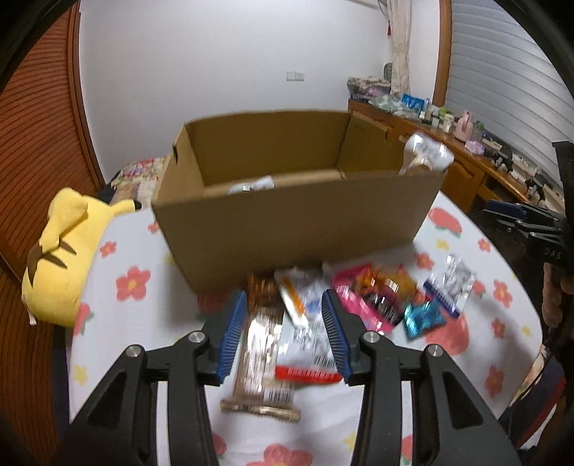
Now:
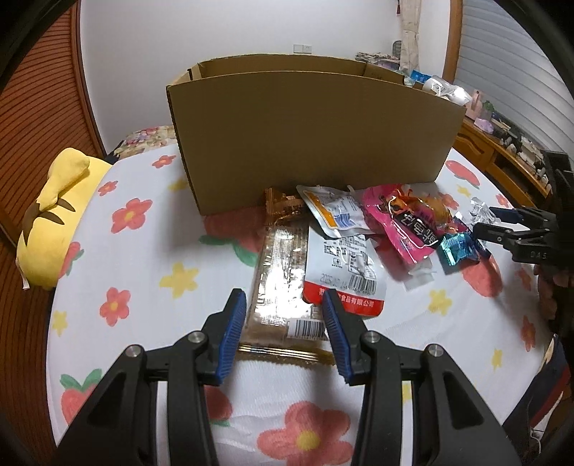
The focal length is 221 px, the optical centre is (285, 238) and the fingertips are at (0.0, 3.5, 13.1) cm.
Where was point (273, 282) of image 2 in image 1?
[253, 360]
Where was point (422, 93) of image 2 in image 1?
[397, 178]
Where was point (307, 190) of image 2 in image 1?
[284, 276]
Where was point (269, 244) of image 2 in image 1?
[251, 327]
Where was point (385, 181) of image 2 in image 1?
[360, 253]
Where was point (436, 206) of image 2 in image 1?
[401, 283]
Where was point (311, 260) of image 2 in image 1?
[282, 346]
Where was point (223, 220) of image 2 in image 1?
[214, 299]
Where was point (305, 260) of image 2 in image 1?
[278, 344]
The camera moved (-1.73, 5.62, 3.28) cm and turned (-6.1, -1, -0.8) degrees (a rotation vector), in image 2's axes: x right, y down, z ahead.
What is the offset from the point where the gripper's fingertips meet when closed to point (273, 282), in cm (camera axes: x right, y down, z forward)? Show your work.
In image 1: (253, 360)
Lens distortion: too large to triangulate
Depth by eye ≈ 13.3 cm
Right of the camera = (x - centre x) * depth / focal length = (273 - 285) * 13.3 / 221 = -0.7 cm
Down from the camera = (y - centre y) * depth / focal length = (282 - 238) * 13.3 / 221 = 2.6 cm
From the fingertips = (right, down, depth) - fingertips = (-0.7, 2.6, 13.3) - (0.0, 3.5, 13.1) = (-0.7, -0.9, 0.2) cm
Is that point where the fingertips would close? yes
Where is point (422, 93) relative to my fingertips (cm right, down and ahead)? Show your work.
In image 1: (397, 178)
Lens distortion: too large to triangulate
Depth by eye ≈ 13.9 cm
Right of the camera ≈ 12.5 cm
Down from the camera ≈ -13.2 cm
From the fingertips = (right, down, depth) - fingertips = (12.5, -13.2, 13.9) - (0.0, 3.5, 13.1) = (12.5, -16.7, 0.8) cm
Is that point where the fingertips would close? no
